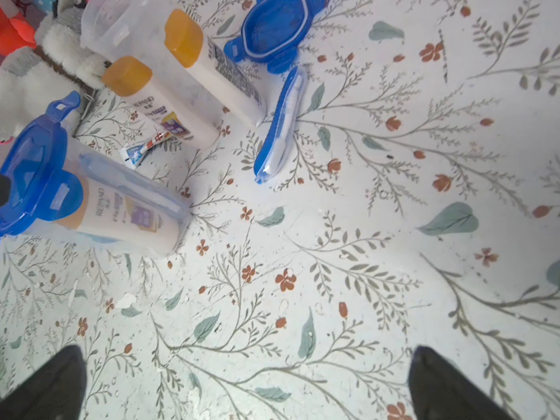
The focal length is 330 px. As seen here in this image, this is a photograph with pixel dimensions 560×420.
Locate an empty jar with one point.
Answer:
(131,9)

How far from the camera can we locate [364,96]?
0.923 feet

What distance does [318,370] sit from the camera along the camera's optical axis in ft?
0.81

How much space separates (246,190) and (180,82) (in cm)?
11.1

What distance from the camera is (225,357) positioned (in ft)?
0.92

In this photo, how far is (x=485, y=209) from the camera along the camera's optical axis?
8.83 inches

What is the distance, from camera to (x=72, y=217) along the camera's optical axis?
8.91 inches

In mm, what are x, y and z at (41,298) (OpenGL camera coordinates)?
(-316, -109, -423)

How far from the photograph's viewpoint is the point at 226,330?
0.938ft

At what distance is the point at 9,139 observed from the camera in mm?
429

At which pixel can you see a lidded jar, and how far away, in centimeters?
[94,200], 24.1 centimeters

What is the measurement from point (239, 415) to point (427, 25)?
32.1 cm

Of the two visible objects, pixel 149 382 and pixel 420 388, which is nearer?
pixel 420 388

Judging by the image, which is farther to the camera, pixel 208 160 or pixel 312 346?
pixel 208 160

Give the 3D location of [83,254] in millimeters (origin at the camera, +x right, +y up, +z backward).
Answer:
(-249, -52, -405)

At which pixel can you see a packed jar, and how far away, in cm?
[126,216], 26.8 cm

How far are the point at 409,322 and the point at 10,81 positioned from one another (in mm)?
539

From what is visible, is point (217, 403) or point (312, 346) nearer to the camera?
point (312, 346)

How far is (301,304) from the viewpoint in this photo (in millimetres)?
262
